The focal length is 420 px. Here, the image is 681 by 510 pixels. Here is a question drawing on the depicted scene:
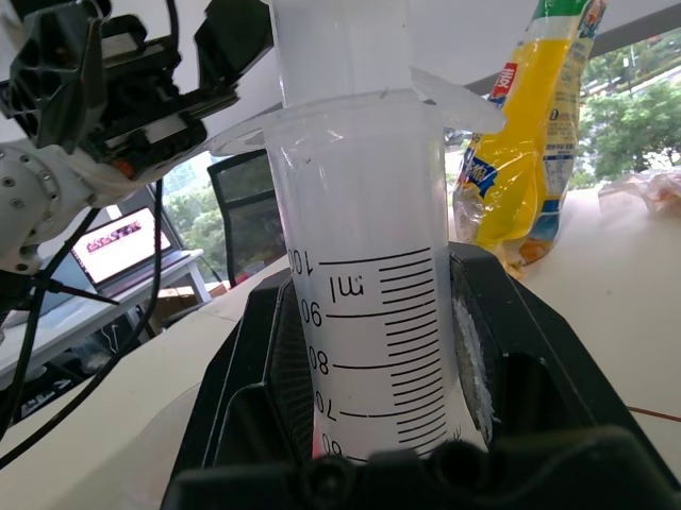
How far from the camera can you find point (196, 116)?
0.608 ft

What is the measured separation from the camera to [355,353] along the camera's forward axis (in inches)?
3.04

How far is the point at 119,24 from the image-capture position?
0.150m

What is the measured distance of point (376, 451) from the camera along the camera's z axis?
0.081m

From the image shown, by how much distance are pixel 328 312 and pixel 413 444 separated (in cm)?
3.1

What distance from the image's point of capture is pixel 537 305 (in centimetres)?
6.7

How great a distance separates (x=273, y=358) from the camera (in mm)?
66

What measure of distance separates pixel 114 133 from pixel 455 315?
0.147 metres

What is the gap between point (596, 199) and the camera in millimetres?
556

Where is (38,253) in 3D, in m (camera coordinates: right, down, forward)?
(-0.186, -0.001, 0.261)

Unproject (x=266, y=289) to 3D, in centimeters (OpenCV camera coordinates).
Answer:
(-1.4, 0.7, 8.5)

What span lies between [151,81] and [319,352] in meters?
0.141

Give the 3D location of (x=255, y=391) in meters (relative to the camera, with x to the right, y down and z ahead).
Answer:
(-0.011, 0.020, 0.061)

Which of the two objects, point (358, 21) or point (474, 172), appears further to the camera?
point (474, 172)

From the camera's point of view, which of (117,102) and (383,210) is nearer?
(383,210)

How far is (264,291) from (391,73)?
4.7 cm

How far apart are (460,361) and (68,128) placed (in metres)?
0.148

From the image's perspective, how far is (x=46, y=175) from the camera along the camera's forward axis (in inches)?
8.86

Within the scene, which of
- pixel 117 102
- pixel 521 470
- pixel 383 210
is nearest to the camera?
pixel 521 470

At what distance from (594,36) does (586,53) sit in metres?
0.012

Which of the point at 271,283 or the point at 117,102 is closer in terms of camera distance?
the point at 271,283

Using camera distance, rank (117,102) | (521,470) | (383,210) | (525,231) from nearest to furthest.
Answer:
(521,470), (383,210), (117,102), (525,231)

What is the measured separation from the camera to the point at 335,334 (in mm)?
78
